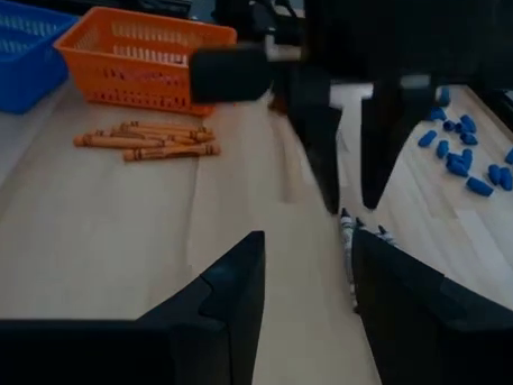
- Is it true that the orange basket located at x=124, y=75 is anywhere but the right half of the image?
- Yes
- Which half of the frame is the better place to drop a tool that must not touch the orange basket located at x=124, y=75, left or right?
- Right
